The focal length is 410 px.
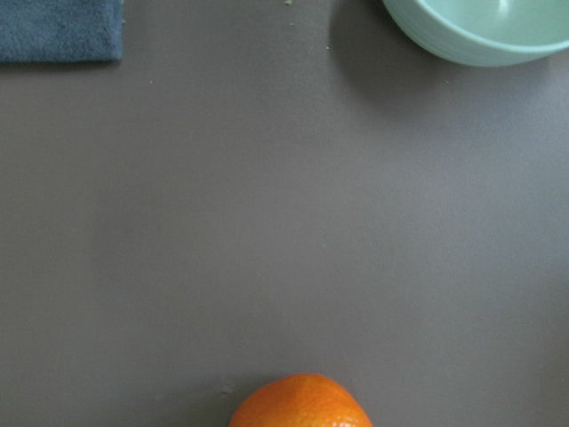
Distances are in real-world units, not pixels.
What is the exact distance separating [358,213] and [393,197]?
0.89 inches

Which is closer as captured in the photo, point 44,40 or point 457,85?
point 44,40

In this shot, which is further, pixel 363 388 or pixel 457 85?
pixel 457 85

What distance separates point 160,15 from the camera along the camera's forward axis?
0.236 meters

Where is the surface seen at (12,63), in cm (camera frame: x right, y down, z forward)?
(-15.0, -8.2, 22.6)

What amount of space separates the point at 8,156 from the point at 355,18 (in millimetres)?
210

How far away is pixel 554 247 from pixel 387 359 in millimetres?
118

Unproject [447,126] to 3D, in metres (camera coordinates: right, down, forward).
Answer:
(0.095, -0.050, 0.242)

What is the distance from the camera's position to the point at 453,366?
22.6 cm

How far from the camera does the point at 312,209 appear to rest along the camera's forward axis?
230mm

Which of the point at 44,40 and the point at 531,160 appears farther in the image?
the point at 531,160

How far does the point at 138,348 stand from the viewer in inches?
8.41

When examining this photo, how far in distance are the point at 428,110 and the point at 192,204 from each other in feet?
0.484

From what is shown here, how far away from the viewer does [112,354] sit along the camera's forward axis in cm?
21.2

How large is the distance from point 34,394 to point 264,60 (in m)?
0.216

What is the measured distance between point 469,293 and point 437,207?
0.051m

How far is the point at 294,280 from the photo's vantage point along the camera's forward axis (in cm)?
22.4

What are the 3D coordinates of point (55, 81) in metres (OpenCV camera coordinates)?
(-0.127, -0.072, 0.227)

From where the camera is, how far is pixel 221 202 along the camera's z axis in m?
0.226

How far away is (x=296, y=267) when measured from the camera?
22.5cm

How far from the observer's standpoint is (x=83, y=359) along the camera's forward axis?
0.211 m
